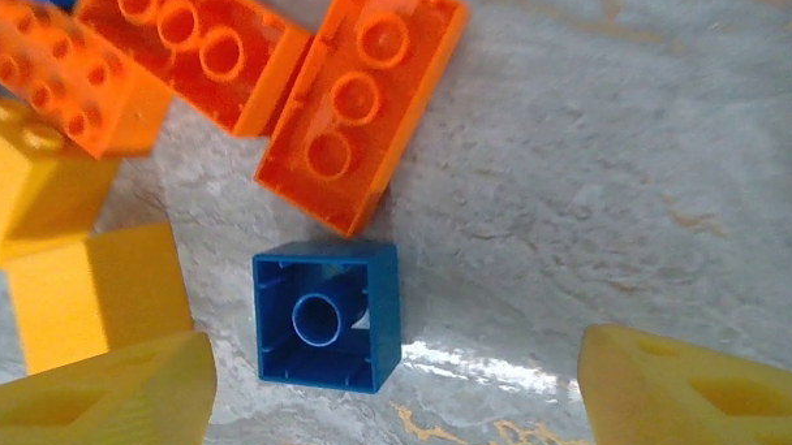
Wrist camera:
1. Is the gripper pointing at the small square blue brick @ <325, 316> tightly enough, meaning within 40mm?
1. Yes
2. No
1
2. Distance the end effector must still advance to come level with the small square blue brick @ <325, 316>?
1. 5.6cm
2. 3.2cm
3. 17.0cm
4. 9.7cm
2
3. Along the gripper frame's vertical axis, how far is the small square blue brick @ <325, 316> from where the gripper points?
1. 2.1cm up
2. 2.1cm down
2
